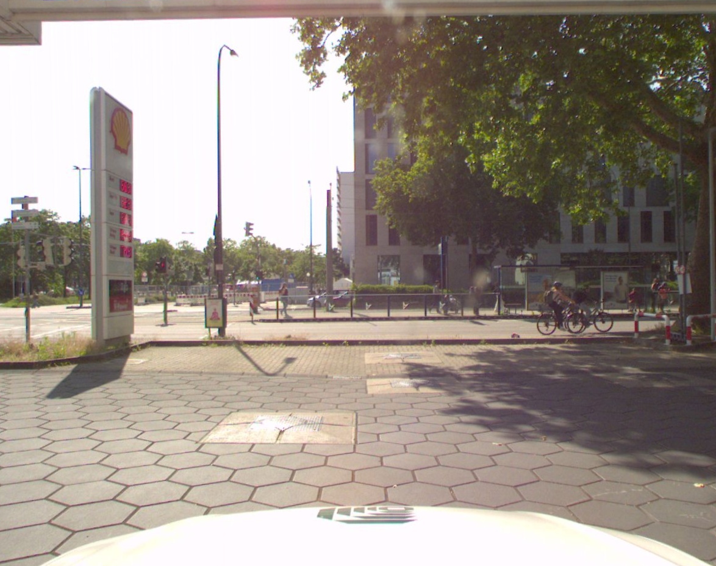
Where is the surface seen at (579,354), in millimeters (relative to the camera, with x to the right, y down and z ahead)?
(4683, 1478, 12495)

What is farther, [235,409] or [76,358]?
[76,358]

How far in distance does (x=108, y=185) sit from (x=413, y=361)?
8215mm

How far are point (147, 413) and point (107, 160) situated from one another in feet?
28.5

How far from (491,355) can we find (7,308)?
60067 millimetres

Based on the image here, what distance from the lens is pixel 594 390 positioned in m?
8.69

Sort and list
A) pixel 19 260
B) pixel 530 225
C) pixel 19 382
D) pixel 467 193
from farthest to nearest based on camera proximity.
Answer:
pixel 19 260
pixel 530 225
pixel 467 193
pixel 19 382

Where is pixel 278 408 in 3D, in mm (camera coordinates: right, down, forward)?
(-1037, 1614, 7741)

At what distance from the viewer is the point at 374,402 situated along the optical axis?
8016 millimetres

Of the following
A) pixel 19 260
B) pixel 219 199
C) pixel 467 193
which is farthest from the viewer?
pixel 19 260

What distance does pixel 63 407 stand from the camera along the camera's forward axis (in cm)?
751

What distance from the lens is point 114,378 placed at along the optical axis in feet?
32.6

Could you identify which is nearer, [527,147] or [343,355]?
[343,355]

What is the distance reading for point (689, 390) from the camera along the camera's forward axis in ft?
28.0

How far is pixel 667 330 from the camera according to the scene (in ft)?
42.5

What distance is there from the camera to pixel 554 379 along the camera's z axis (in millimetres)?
9754

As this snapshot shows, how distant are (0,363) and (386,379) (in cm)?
714

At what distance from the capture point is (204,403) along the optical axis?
7882 mm

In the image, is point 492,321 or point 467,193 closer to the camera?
point 492,321

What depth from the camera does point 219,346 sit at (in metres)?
14.5

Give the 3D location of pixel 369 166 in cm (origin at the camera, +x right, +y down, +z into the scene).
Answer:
(123, -1269, 6537)

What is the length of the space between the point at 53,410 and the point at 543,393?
660 cm

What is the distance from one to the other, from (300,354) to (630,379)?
22.1 ft
